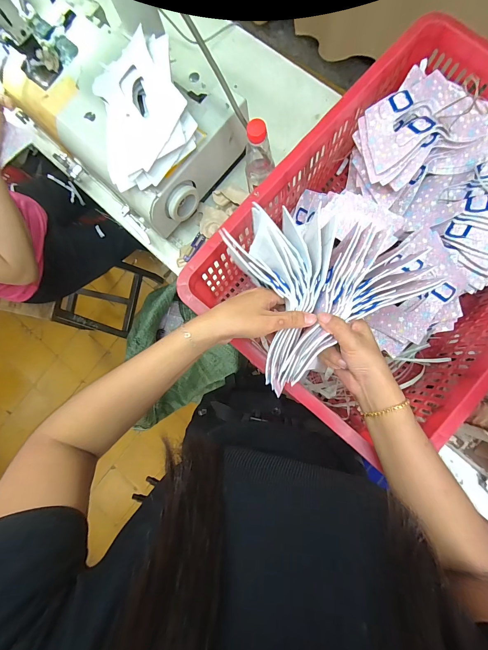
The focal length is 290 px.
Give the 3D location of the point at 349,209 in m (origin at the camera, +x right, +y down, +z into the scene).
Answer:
(0.181, -0.199, 0.495)

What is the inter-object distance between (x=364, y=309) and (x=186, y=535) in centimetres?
29.1

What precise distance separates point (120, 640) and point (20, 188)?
3.519 feet

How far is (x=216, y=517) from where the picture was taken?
0.20 meters

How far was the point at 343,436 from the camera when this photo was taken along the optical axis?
0.38m

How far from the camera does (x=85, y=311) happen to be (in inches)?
55.80

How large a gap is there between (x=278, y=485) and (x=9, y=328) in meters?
1.80

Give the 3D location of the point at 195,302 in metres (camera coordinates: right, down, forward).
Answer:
(-0.071, -0.034, 0.427)

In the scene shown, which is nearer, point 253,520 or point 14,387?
point 253,520

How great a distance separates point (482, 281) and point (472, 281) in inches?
0.59

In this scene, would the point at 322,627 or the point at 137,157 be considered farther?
the point at 137,157

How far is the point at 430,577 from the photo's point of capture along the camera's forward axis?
182mm

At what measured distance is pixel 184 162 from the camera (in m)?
0.51

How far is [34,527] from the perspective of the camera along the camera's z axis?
0.20m

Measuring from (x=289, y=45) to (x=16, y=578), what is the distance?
2103 millimetres

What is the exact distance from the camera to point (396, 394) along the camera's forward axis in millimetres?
333

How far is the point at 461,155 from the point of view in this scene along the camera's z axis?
1.658 ft

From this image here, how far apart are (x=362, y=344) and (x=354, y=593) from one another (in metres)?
0.22

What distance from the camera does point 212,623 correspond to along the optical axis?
150 mm

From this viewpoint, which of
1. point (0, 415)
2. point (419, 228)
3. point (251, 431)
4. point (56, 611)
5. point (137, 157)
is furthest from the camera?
point (0, 415)

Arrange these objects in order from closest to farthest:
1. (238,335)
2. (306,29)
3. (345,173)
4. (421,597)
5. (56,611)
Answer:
(56,611) < (421,597) < (238,335) < (345,173) < (306,29)

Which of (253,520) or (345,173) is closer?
(253,520)

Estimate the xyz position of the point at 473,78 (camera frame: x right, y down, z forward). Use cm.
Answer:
(37.6, -40.4, 47.3)
